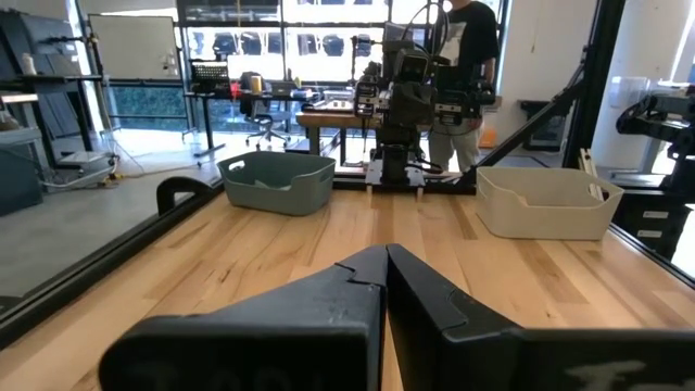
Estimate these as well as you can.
What is the depth value of the spot at pixel (91, 27)? (in centimetres) Answer: 378.8 cm
Compute the depth of the spot at pixel (153, 165) in camera coordinates. (in centimetres) Answer: 384.8 cm
Find the depth of the spot at pixel (622, 71). (in centimetres) Answer: 365.0 cm
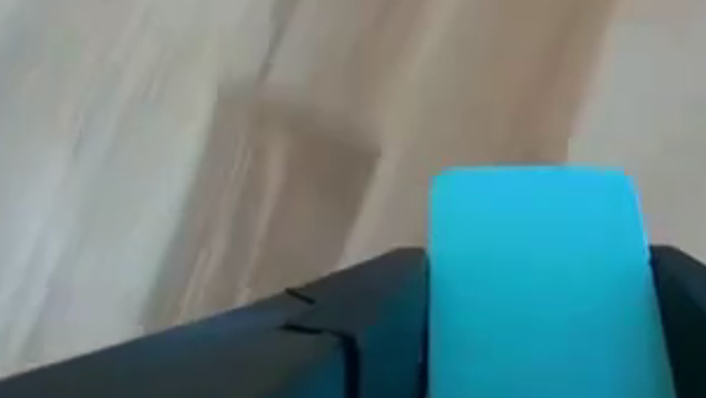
What is the depth value of the spot at pixel (122, 197)? (in centimetres) Answer: 17.2 cm
Compute the depth of the spot at pixel (288, 279) in camera coordinates. (in centimetres) Answer: 17.4 cm
Find the depth of the spot at pixel (111, 317). (in centimetres) Answer: 16.8 cm
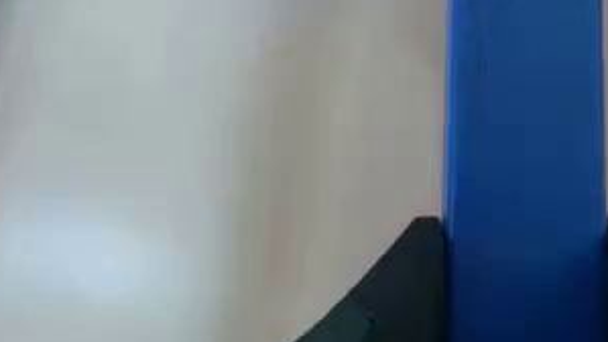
What is the depth value of the spot at pixel (556, 174)? (in centimetres) Answer: 8.3 cm
Compute the depth of the spot at pixel (328, 153) in camera coordinates. (in centimetres) Answer: 18.5 cm
Find the depth of the spot at pixel (283, 190). (in centimetres) Answer: 18.9 cm
